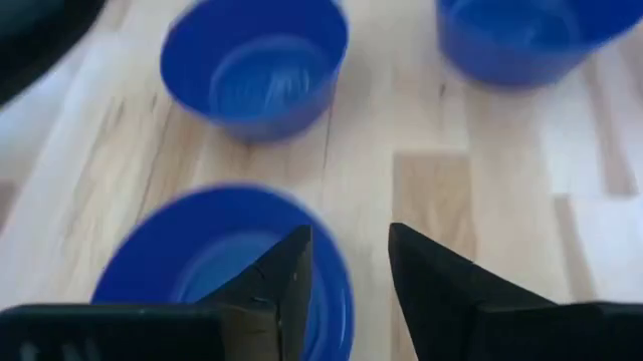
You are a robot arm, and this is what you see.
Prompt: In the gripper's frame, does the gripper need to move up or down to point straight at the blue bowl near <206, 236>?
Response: Down.

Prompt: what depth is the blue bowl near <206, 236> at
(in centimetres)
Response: About 19.3 cm.

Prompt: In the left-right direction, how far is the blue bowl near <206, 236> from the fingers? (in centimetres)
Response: 8.0 cm left.

